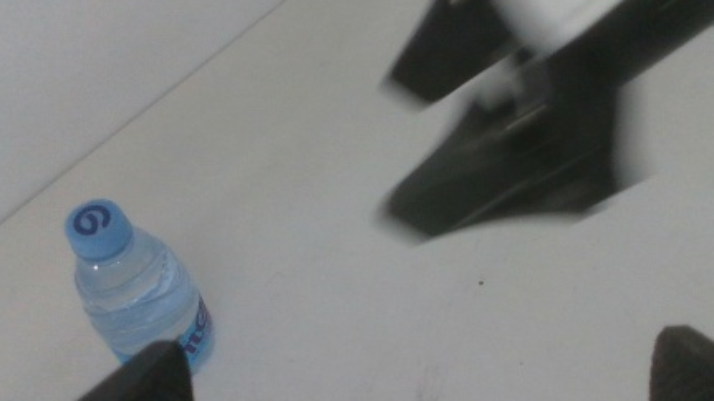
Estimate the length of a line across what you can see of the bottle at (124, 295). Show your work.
True size: about 6.3 cm
Edge pixels: (88, 316), (182, 262)
Size in the image = sqrt((182 - 88)^2 + (316 - 262)^2) = 108 px
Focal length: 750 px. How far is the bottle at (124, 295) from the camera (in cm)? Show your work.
Distance = focal length * true size / size in the image = 750 * 6.3 / 108 = 43.8 cm
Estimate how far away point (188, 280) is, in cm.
49.1
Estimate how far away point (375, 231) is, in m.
0.600
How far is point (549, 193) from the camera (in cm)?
22.8
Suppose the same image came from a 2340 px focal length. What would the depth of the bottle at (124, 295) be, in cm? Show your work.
Distance = focal length * true size / size in the image = 2340 * 6.3 / 108 = 136.5 cm
